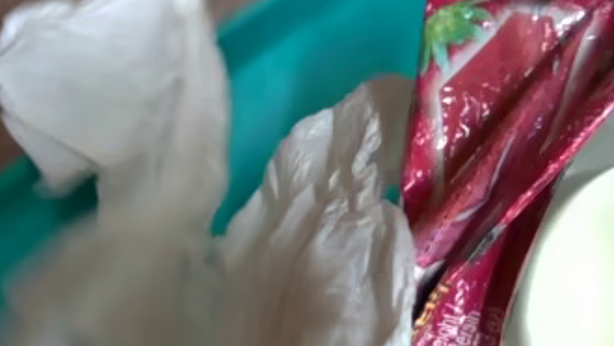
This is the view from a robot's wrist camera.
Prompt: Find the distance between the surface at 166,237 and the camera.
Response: 19.9 cm

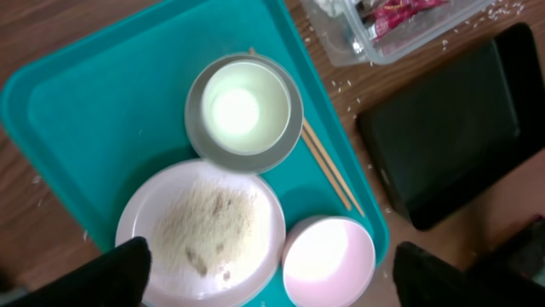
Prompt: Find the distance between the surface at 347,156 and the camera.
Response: 35.8 cm

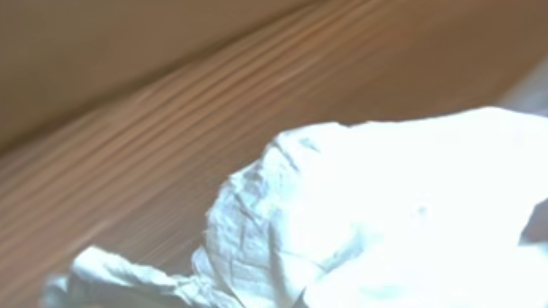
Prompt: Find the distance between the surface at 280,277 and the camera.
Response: 8.9 cm

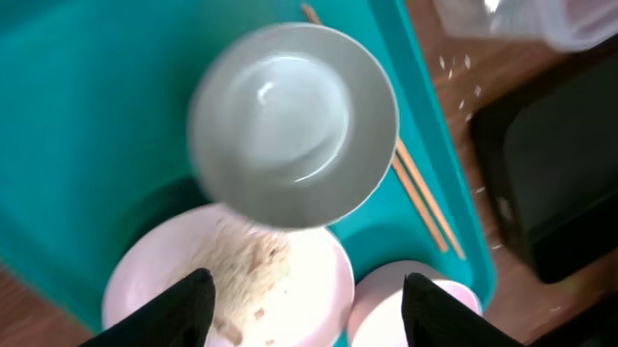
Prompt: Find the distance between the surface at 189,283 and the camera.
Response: 8.0 cm

